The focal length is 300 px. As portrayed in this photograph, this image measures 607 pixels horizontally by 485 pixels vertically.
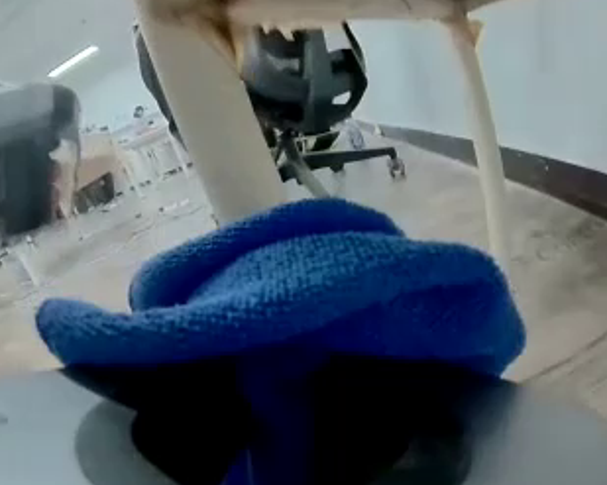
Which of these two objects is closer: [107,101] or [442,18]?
[442,18]

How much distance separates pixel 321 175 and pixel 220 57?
1.264 metres

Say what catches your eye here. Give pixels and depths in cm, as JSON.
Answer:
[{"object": "chair leg", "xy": [207, 101], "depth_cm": 10.3}]

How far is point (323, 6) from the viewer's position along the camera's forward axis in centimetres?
11.8

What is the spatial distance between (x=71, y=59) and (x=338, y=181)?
6197 millimetres

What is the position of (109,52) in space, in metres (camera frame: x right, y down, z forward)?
(-3.775, -3.572, 4.283)

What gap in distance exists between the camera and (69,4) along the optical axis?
9.362ft

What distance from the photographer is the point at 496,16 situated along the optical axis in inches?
16.65

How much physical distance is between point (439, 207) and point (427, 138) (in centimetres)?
49.5

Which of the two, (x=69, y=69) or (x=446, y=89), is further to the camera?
(x=69, y=69)

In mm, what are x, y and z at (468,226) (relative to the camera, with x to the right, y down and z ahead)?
(326, -23, 552)

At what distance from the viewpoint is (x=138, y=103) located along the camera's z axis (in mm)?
4737

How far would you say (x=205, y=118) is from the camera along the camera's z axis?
10.5 centimetres

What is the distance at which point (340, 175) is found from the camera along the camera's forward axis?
1.216 meters

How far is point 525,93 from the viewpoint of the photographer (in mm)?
461

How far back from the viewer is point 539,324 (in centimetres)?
31.2

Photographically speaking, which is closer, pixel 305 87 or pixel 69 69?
pixel 305 87

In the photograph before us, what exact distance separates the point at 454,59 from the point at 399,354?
1.034ft
